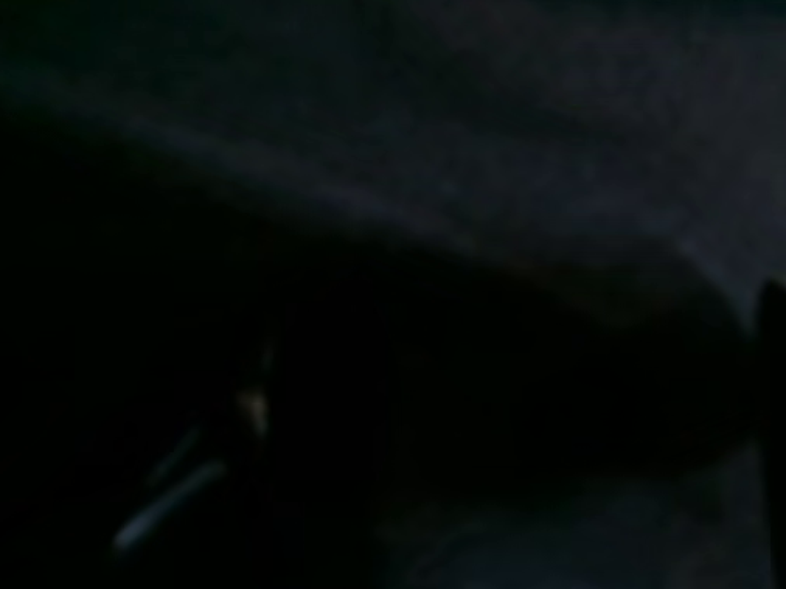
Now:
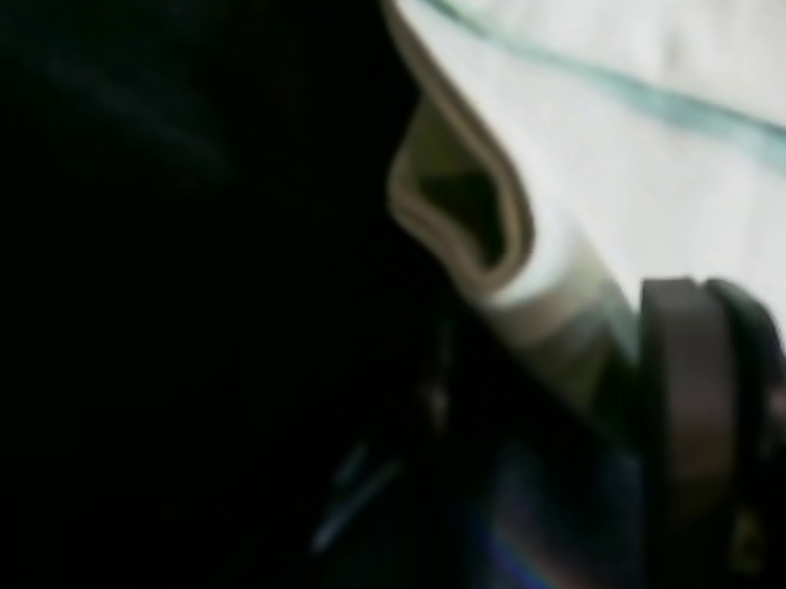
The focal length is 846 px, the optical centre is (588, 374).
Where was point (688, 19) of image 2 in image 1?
out of view
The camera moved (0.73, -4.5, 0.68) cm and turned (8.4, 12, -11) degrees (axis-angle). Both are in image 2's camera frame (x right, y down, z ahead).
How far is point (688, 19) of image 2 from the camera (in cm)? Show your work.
Match in image 1: out of view, so can't triangulate
Depth by eye ≈ 11.2 cm
